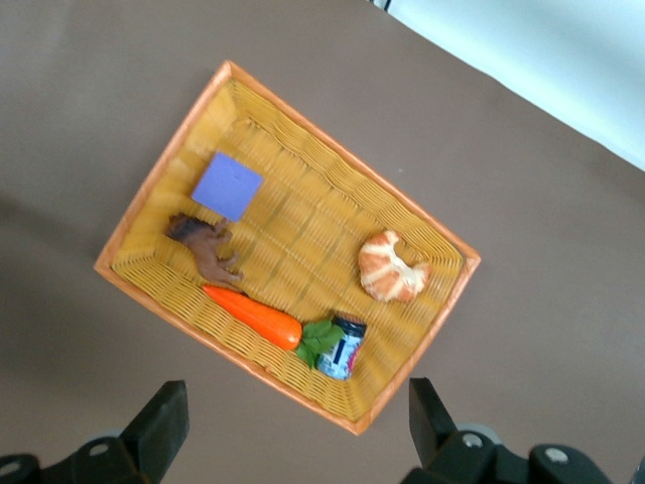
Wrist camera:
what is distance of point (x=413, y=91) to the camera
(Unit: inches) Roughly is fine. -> 21
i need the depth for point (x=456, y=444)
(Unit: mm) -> 104
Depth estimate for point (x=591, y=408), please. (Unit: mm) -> 615
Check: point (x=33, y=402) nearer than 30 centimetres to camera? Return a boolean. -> false
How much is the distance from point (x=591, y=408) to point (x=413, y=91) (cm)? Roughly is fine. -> 57
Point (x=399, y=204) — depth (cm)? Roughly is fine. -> 48
